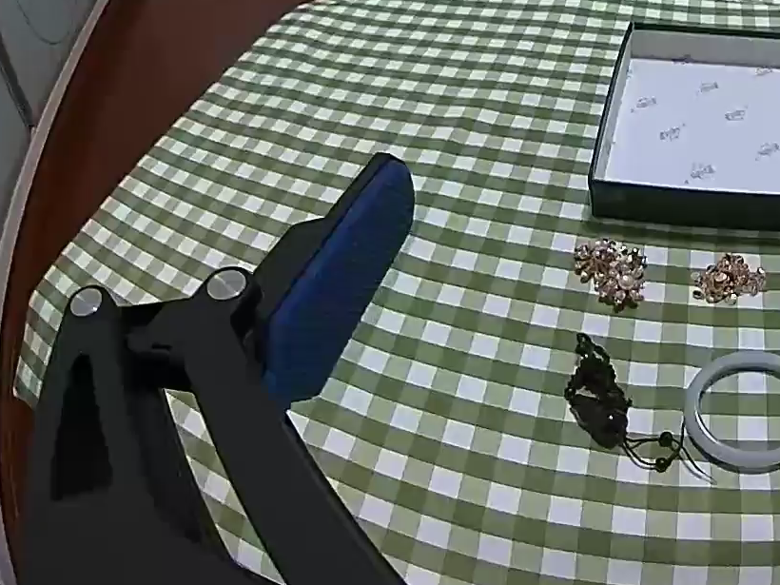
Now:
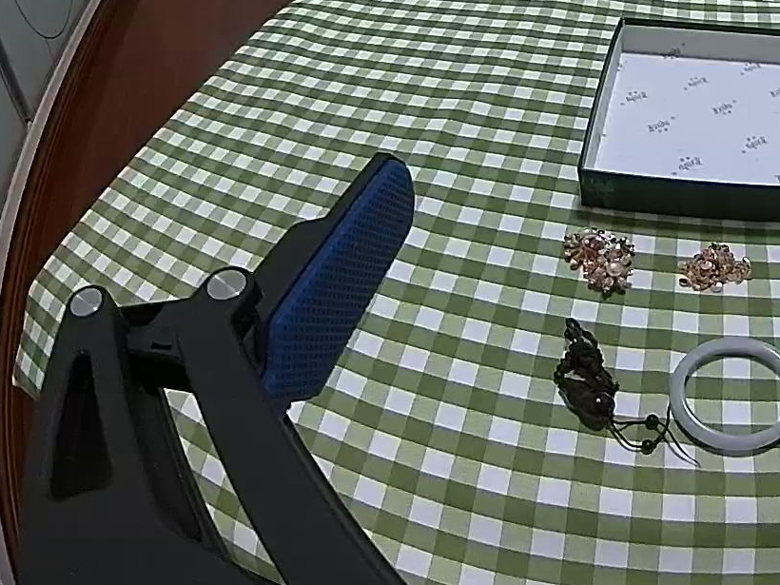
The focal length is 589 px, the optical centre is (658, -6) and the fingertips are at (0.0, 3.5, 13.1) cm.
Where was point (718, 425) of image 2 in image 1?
[734, 442]
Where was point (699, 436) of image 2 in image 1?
[714, 452]
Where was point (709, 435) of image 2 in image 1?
[724, 451]
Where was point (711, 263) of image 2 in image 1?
[726, 274]
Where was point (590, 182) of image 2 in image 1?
[600, 191]
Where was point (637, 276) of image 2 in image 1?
[650, 289]
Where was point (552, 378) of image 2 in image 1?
[562, 394]
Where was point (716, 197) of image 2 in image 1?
[729, 206]
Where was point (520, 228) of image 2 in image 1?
[529, 240]
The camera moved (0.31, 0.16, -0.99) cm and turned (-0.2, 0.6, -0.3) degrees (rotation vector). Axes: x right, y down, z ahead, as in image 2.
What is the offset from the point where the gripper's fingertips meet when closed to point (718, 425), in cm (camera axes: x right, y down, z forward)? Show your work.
In image 1: (734, 442)
Lens distortion: too large to triangulate
Depth by eye ≈ 23.5 cm
Right of the camera ≈ 3.0 cm
Down from the camera ≈ 21.6 cm
From the fingertips = (right, down, depth) - fingertips = (3.0, 21.6, 23.5) - (0.0, 3.5, 13.1) = (3.0, 18.1, 10.4) cm
Is that point where the fingertips would close? no
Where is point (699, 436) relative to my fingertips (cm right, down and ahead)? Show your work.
In image 1: (714, 452)
Lens distortion: too large to triangulate
Depth by eye ≈ 22.4 cm
Right of the camera ≈ 2.0 cm
Down from the camera ≈ 21.3 cm
From the fingertips = (right, down, depth) - fingertips = (2.0, 21.3, 22.4) - (0.0, 3.5, 13.1) = (2.0, 17.8, 9.3) cm
Is that point where the fingertips would close? no
